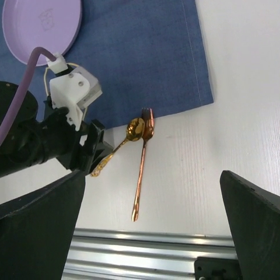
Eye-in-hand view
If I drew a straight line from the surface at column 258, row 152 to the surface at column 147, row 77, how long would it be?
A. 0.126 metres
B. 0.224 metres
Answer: B
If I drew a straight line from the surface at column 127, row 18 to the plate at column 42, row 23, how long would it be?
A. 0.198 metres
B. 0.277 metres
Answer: A
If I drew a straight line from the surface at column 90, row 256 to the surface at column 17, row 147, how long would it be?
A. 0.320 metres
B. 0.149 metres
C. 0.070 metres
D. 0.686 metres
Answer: A
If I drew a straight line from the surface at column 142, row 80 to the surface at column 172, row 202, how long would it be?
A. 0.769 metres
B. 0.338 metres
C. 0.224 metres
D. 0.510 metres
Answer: C
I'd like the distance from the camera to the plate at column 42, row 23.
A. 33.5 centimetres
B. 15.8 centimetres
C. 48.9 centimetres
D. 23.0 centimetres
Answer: C
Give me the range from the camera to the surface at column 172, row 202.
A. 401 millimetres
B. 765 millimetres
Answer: A
